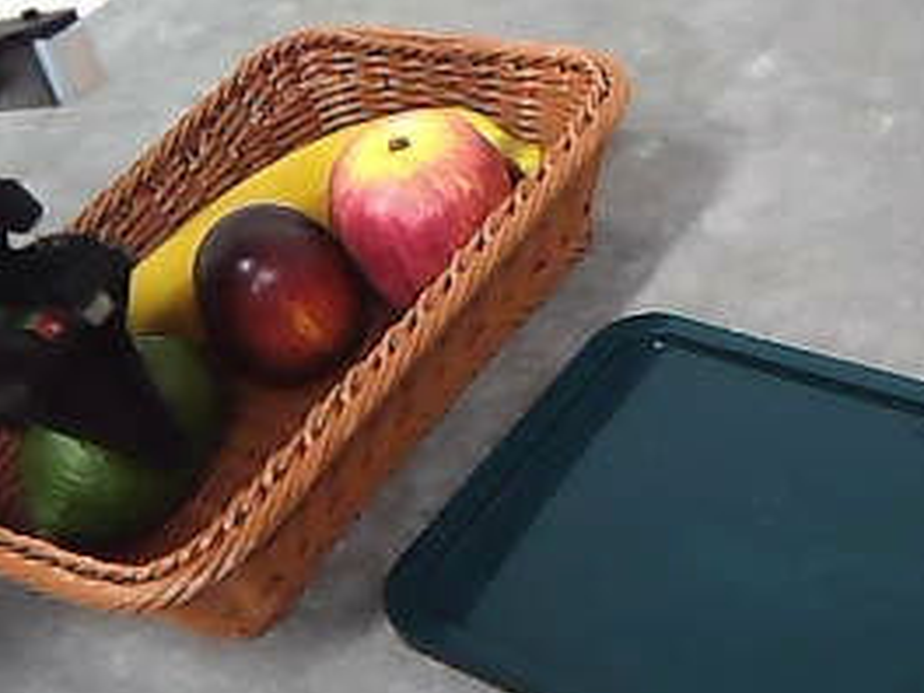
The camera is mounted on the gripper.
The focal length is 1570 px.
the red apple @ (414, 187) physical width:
2.6 inches
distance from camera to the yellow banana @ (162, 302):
23.8 inches
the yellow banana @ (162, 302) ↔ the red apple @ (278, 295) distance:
2.3 inches
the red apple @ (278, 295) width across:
2.3 inches
